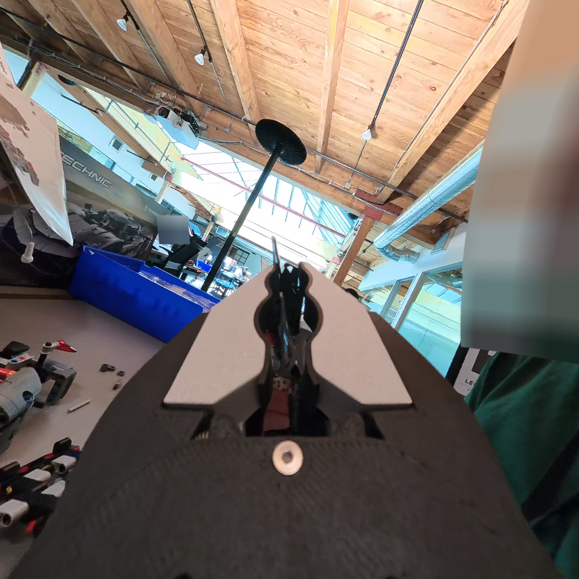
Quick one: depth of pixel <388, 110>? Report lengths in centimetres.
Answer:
About 287.8 centimetres.
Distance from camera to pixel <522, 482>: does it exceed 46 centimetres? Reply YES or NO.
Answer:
NO.
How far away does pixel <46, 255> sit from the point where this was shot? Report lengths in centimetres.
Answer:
About 44.3 centimetres.
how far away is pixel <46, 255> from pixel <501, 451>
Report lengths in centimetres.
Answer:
About 72.6 centimetres.
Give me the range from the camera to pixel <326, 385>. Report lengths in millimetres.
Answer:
About 68 millimetres.
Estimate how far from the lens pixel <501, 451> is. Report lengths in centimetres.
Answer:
About 24.9 centimetres.
